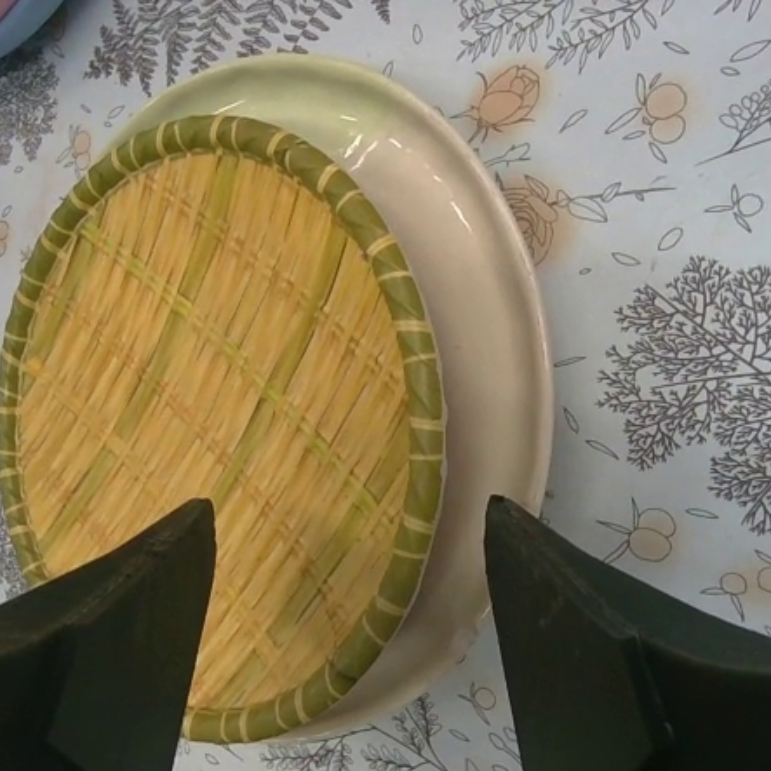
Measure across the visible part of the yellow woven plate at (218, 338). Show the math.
True size ≈ 16.9 cm
Edges: (220, 117), (220, 740)
Size in the image = 740 − 117 = 623 px
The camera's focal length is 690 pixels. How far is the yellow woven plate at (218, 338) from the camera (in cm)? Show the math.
Distance = focal length × true size / size in the image = 690 × 16.9 / 623 = 18.7 cm
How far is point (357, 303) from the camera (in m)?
0.167
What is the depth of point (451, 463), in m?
0.176
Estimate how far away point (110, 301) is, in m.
0.226
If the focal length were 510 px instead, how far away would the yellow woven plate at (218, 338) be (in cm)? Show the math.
Distance = focal length × true size / size in the image = 510 × 16.9 / 623 = 13.8 cm
